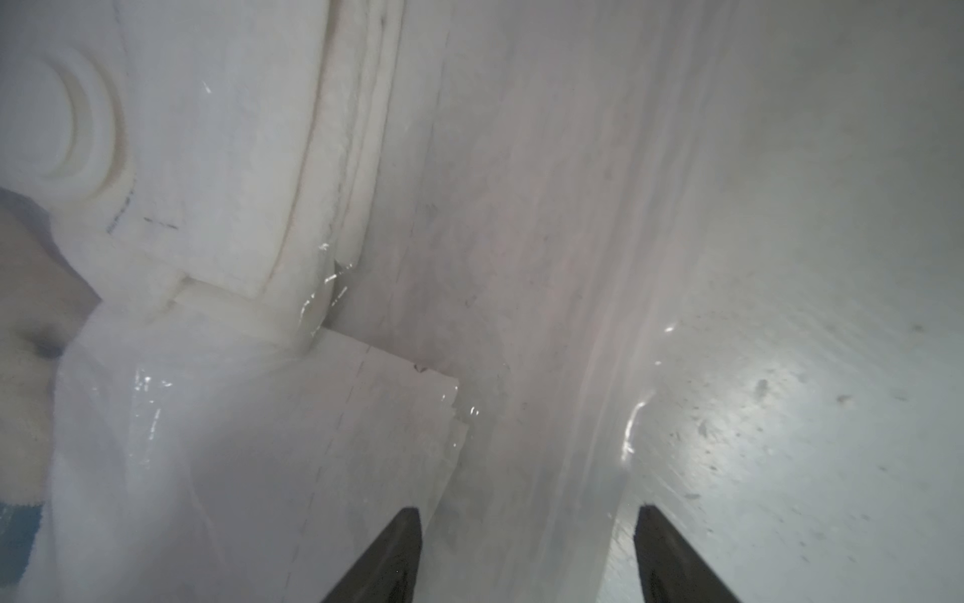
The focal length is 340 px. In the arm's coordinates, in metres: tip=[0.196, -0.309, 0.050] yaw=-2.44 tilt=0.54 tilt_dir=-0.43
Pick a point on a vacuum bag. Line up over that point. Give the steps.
Vacuum bag: pixel (521, 272)
Where the gripper would land: (523, 463)
Error right in the picture ~ 0.001 m
Error up in the picture ~ 0.066 m
Picture right, in the arm's axes = (cos(yaw), sin(yaw)) = (cos(-2.44), sin(-2.44)) = (-0.764, -0.645)
Picture up, in the arm's axes = (-sin(yaw), cos(yaw)) = (0.645, -0.764)
Move = error right * picture right + error up * picture up = 0.001 * (-0.764, -0.645) + 0.066 * (0.645, -0.764) = (0.042, -0.051) m
Goal = tip + move = (0.196, -0.309) + (0.042, -0.051) = (0.238, -0.360) m
Length of the move = sqrt(0.042**2 + (-0.051)**2) = 0.066 m
Lined up already (within 0.02 m)? 0.066 >= 0.02, so no
